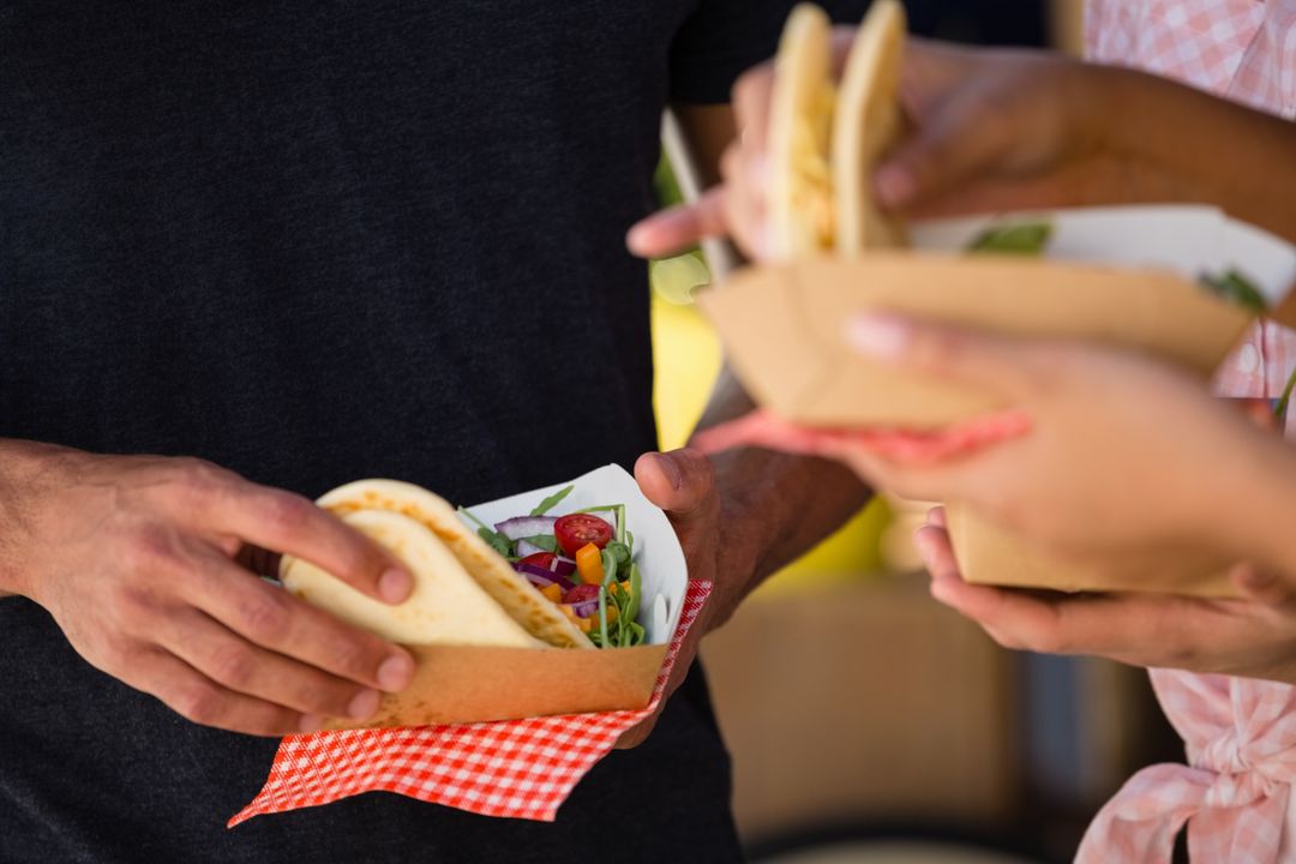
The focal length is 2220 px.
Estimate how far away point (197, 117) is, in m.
1.071
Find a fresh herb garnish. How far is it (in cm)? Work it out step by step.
Location: (1014, 239)
Edge pixels: (969, 245), (1051, 234)
Size in pixels = √((1051 - 969)² + (245 - 234)²) = 83 px
Physical size ≈ 2.9 cm
Distance from the camera = focal length · physical size / size in pixels = 2220 · 2.9 / 83 = 77.6 cm
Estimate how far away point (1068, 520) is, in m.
0.718
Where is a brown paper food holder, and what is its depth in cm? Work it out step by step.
Location: (971, 294)
Edge pixels: (702, 306), (1209, 376)
Size in pixels = √((1209 - 702)² + (376 - 306)²) = 512 px
Physical size ≈ 16.9 cm
Distance from the camera = focal length · physical size / size in pixels = 2220 · 16.9 / 512 = 73.3 cm
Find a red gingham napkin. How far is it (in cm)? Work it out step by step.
Location: (460, 756)
Edge pixels: (231, 819), (659, 702)
Size in pixels = √((659 - 231)² + (819 - 702)²) = 444 px
Physical size ≈ 19.1 cm
Distance from the camera = focal length · physical size / size in pixels = 2220 · 19.1 / 444 = 95.5 cm
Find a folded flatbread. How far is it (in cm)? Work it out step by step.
Location: (438, 575)
Edge pixels: (319, 503), (592, 646)
Size in pixels = √((592 - 319)² + (646 - 503)²) = 308 px
Physical size ≈ 12.6 cm
Distance from the camera = focal length · physical size / size in pixels = 2220 · 12.6 / 308 = 90.8 cm
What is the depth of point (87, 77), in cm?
104.8
